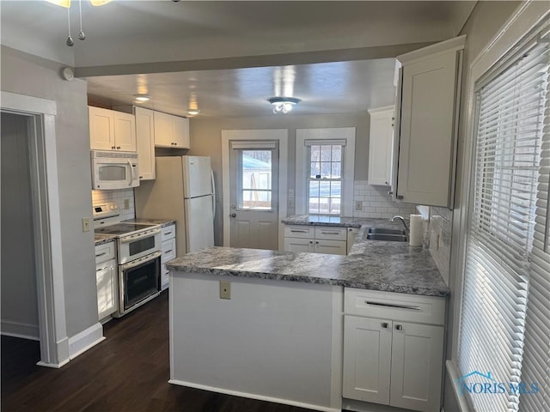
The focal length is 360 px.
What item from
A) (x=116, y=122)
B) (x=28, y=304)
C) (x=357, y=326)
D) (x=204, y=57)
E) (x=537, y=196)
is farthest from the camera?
(x=116, y=122)

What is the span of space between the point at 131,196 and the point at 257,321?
3023 millimetres

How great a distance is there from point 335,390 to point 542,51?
1.98 metres

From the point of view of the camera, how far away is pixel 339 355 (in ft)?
6.96

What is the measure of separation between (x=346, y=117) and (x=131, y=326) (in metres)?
3.49

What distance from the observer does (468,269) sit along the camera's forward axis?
5.17 ft

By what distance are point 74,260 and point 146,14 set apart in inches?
76.1

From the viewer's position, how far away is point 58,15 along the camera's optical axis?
2.15m

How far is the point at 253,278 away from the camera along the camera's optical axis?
2.21 meters

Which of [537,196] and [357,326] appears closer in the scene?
[537,196]

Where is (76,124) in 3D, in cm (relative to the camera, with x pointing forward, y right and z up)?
(280, -156, 64)

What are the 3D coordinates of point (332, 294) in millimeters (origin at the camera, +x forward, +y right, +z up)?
(2100, 337, -525)

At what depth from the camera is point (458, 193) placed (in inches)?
69.7

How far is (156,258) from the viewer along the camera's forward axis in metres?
4.14

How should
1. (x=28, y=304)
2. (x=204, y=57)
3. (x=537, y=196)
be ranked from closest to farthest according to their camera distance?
(x=537, y=196) < (x=204, y=57) < (x=28, y=304)

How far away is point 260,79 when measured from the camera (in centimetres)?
274

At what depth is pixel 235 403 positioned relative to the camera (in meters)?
2.27

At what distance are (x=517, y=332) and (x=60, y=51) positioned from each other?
320 cm

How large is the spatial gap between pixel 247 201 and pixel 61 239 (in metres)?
2.82

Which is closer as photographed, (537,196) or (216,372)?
(537,196)

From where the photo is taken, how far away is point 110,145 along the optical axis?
12.1 ft

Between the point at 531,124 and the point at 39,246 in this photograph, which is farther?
the point at 39,246

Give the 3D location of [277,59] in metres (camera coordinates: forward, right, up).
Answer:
(2.35, 0.01, 0.97)
